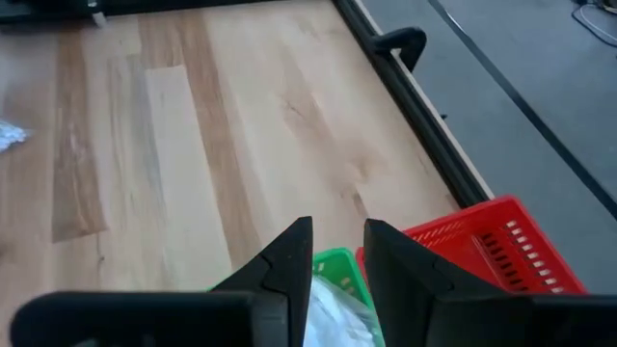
Input: Check whether the distance from the camera to point (428, 22) is below 1000 millimetres. True or false?
Output: false
Input: Need depth of point (137, 314) from the camera. Report lengths in mm. A rough figure will do.
Output: around 36 millimetres
Input: Nearer to camera: point (489, 103), or point (49, 180)?
Output: point (49, 180)
Input: Which is nearer in depth, point (163, 114) or point (473, 142)?
Output: point (163, 114)
Input: Depth to point (412, 249), please. Report lengths in mm. A rough figure will do.
Output: around 79 millimetres
